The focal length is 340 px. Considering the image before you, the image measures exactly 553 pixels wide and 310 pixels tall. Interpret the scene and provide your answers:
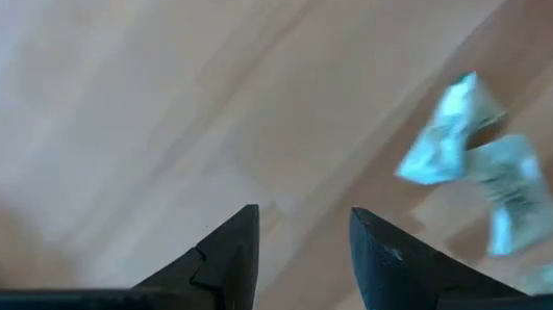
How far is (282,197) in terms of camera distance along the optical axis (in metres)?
0.183

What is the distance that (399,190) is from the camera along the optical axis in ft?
0.569

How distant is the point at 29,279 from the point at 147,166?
11.3 cm

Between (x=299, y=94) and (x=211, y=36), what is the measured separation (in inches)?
2.17

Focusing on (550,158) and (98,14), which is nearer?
(550,158)

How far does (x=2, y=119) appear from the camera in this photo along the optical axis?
0.662 ft

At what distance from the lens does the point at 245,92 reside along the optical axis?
0.589 ft

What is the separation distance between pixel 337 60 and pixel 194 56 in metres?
0.075

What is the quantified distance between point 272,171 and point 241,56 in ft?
0.204

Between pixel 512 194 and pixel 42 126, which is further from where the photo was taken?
pixel 42 126

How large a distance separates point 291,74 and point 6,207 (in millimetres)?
194

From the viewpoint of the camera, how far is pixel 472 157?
0.164 meters

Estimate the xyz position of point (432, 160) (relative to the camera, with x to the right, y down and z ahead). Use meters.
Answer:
(0.077, 0.003, 0.165)

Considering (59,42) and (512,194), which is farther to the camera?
(59,42)

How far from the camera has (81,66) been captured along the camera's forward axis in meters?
0.191

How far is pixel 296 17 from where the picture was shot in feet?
0.564

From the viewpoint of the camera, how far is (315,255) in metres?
0.184

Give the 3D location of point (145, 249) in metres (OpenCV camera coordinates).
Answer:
(-0.078, 0.056, 0.198)

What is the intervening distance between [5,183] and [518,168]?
0.946ft

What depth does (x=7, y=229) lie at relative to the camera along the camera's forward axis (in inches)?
8.27

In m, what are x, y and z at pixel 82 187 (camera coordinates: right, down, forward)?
(-0.115, 0.020, 0.199)
